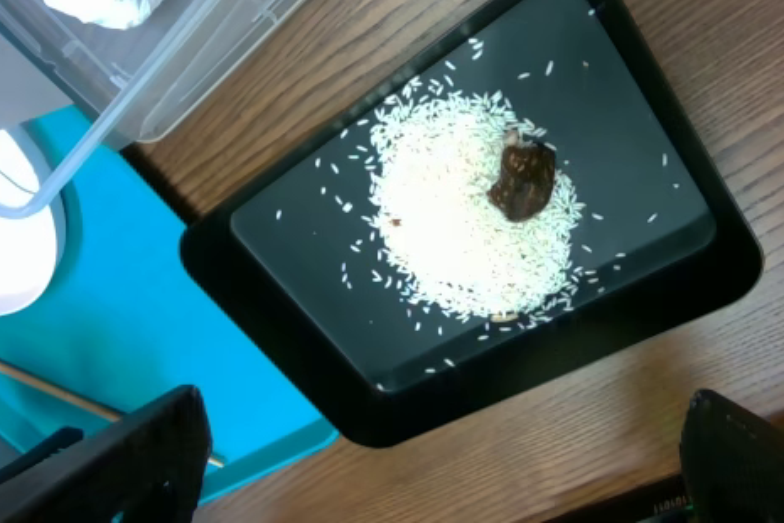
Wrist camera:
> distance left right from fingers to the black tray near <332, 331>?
7.6 centimeters to the left, more or less.
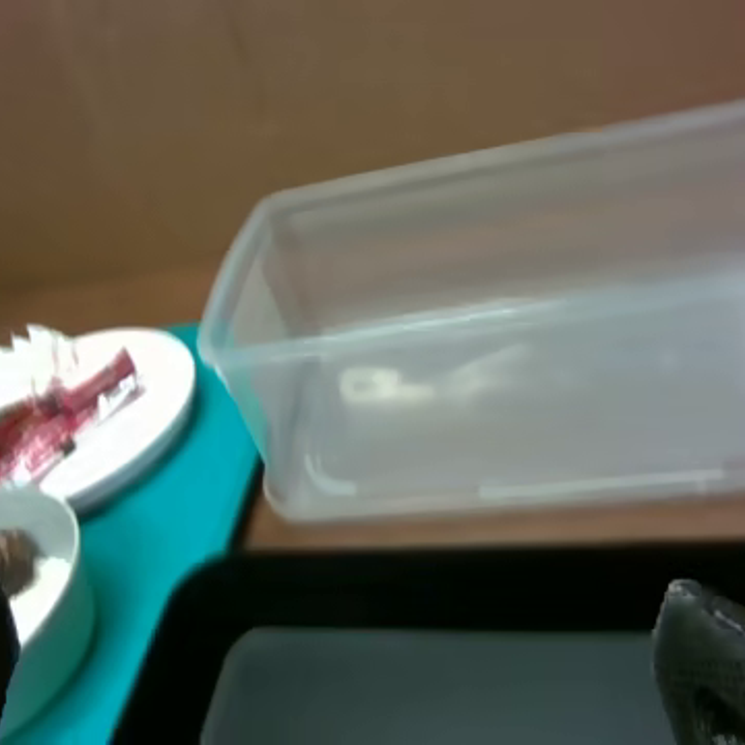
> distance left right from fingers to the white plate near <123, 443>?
12.5 centimeters to the left, more or less.
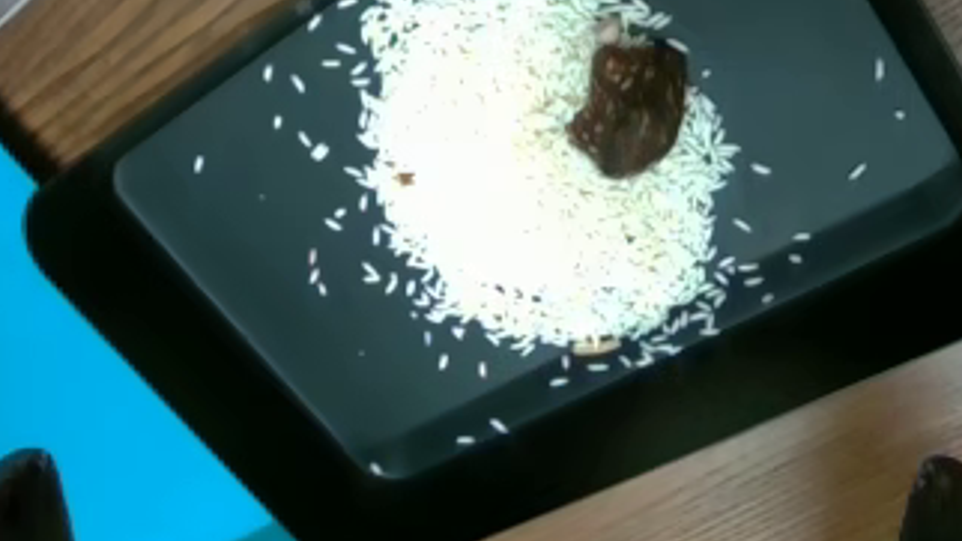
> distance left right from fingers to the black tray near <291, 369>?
7.3 centimeters to the left, more or less.
